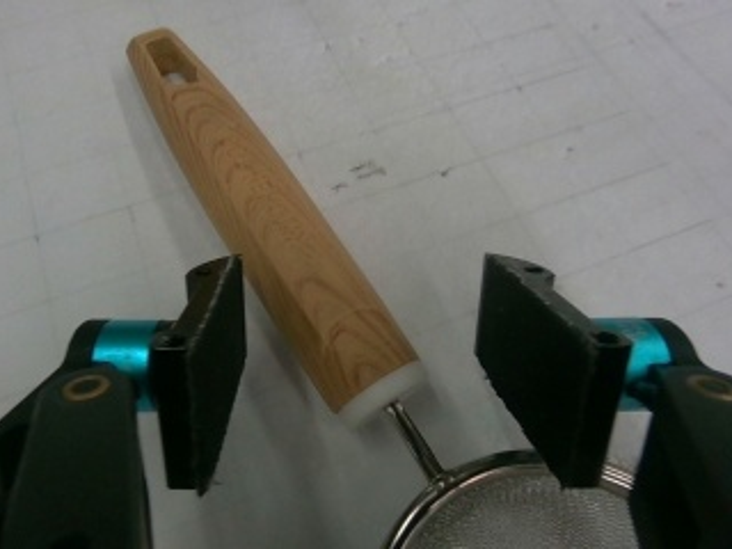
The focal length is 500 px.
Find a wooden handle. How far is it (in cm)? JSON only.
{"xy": [323, 303], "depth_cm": 10.0}
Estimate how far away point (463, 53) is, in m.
0.156
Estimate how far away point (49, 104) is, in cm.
14.7
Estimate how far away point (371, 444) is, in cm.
10.9
